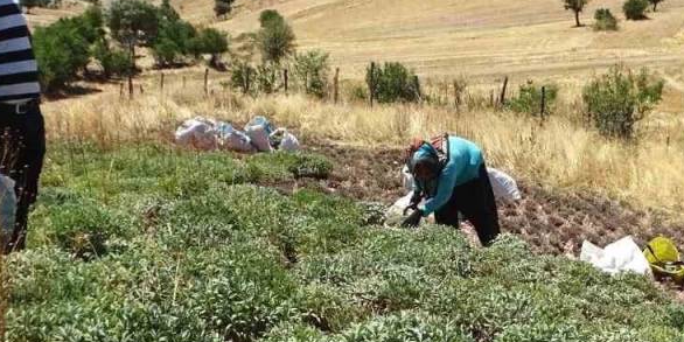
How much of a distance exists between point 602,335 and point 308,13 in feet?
201

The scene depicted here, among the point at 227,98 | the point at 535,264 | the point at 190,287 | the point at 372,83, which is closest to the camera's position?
the point at 190,287

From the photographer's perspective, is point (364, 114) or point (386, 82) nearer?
point (364, 114)

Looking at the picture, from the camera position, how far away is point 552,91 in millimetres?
18262

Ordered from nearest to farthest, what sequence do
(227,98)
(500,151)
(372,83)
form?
1. (500,151)
2. (227,98)
3. (372,83)

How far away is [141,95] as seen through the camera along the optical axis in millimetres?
18007

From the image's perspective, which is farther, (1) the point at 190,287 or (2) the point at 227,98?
(2) the point at 227,98

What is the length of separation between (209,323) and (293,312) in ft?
1.61

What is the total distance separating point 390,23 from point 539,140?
149 ft

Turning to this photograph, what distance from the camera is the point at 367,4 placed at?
64.6m

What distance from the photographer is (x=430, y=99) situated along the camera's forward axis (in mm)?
18777

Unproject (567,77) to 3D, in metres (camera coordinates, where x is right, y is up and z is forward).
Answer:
(9.44, 3.92, 33.74)

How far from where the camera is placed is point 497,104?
751 inches

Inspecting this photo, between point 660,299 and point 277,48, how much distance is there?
40625 millimetres

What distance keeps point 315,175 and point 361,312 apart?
17.6 feet

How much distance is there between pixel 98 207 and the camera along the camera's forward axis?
6.42m

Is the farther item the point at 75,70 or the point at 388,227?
the point at 75,70

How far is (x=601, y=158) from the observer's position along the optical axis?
1165 centimetres

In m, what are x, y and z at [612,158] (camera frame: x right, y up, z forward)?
(3.95, 0.20, 11.68)

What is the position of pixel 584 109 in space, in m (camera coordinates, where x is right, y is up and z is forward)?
(5.11, 1.32, 16.96)

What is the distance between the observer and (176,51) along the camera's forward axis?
4717cm

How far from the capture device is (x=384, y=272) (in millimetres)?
5333

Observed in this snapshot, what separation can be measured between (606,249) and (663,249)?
1.78 ft
